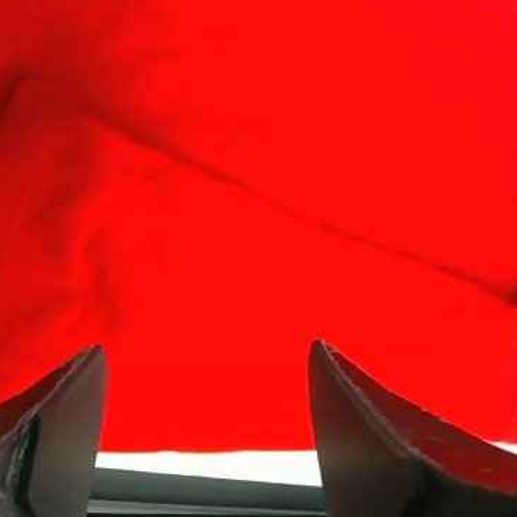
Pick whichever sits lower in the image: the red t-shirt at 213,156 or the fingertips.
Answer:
The fingertips.
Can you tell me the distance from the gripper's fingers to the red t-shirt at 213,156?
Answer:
13.2 cm.
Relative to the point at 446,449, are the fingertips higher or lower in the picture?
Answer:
Higher.
